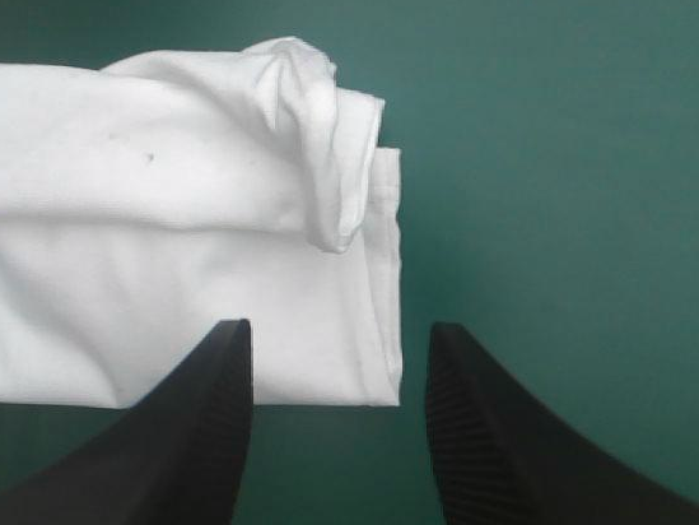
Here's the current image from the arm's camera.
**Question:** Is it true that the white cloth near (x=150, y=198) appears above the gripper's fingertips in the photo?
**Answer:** Yes.

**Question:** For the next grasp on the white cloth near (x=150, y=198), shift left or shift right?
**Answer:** Easy: left.

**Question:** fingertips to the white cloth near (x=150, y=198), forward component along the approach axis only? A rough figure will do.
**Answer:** About 11 cm, forward only.

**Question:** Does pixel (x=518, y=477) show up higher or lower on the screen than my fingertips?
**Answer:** Pixel (x=518, y=477) is lower in the shot.

